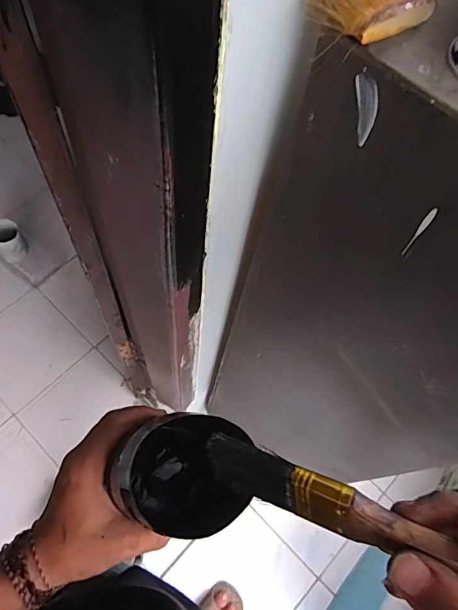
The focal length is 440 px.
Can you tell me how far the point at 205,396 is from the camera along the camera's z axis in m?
1.181

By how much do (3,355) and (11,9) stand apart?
1.162 m

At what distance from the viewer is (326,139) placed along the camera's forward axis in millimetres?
359

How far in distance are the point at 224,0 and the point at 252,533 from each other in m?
1.193

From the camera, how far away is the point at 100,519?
1.007 ft

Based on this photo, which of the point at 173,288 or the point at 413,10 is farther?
the point at 173,288

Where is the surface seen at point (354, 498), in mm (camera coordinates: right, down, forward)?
(52, 81, 186)

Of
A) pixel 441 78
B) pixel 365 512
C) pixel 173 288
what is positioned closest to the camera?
pixel 365 512

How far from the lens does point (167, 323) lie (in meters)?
0.584

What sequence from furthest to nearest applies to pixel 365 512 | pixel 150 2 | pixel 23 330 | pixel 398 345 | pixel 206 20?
pixel 23 330, pixel 398 345, pixel 206 20, pixel 150 2, pixel 365 512

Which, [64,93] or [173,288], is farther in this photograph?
[173,288]

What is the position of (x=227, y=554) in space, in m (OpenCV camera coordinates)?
(-0.007, 0.662, 1.153)

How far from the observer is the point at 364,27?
28.7cm

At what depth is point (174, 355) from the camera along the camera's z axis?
2.289 ft

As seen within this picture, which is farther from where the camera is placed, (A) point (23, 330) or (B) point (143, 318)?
(A) point (23, 330)

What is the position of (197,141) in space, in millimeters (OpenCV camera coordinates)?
(-24, -122, 332)

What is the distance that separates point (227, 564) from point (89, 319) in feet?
2.603

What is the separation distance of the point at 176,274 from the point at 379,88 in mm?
258

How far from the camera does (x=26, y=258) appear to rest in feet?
4.506

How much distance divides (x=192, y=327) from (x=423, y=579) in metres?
0.505

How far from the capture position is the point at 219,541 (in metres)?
1.166

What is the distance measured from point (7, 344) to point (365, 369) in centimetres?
114.1

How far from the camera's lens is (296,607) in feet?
3.636
